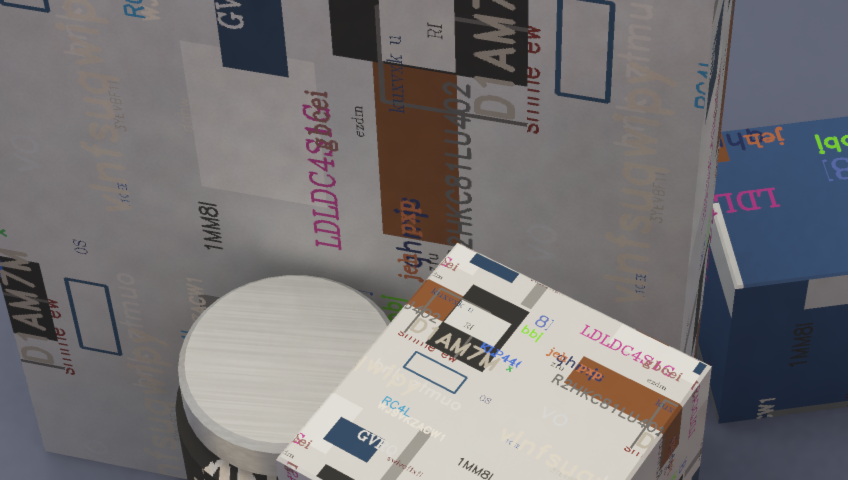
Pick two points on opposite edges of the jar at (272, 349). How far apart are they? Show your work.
Real size: about 6.6 cm
Edge pixels: (186, 469), (324, 278)
Size in the image = sqrt((324 - 186)^2 + (469 - 278)^2) = 236 px
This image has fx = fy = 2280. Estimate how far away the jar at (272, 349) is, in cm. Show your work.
Depth = focal length * real size / size in the image = 2280 * 6.6 / 236 = 63.8 cm
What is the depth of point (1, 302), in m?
0.804
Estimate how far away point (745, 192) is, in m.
0.731
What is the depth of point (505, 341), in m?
0.528
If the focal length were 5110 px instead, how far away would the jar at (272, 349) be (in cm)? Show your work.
Depth = focal length * real size / size in the image = 5110 * 6.6 / 236 = 142.9 cm
